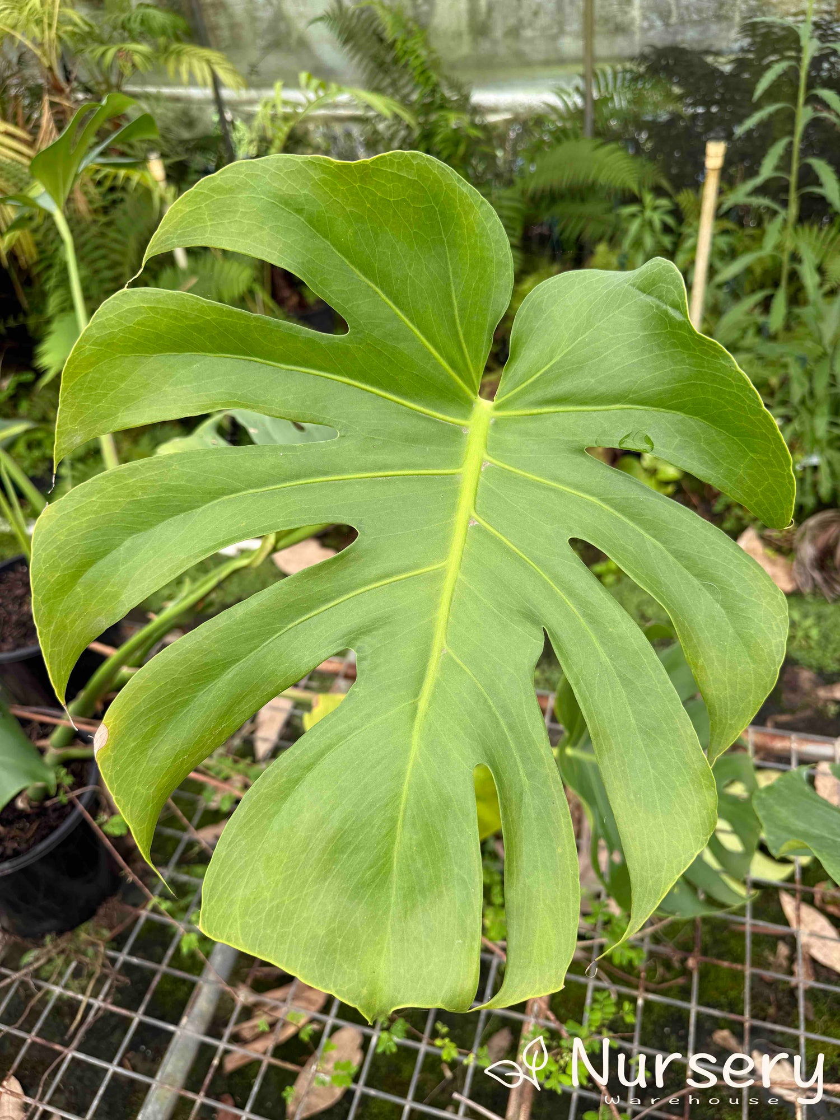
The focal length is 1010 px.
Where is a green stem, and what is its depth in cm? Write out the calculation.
Position in the image: (161, 630)
Edges: (45, 756), (325, 525)
Size in the image = √((325 − 45)² + (756 − 525)²) = 363 px
Actual size ≈ 26.8 cm
Depth = focal length × actual size ÷ size in the image = 1010 × 26.8 ÷ 363 = 74.6 cm
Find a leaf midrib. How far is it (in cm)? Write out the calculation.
Position in the image: (443, 608)
Edges: (385, 939), (484, 402)
Size in the image = √((484 − 385)² + (939 − 402)²) = 546 px
Actual size ≈ 30.0 cm
Depth = focal length × actual size ÷ size in the image = 1010 × 30.0 ÷ 546 = 55.5 cm
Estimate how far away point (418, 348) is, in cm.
54.4
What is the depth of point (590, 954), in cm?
77.2
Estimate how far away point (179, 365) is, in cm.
51.5
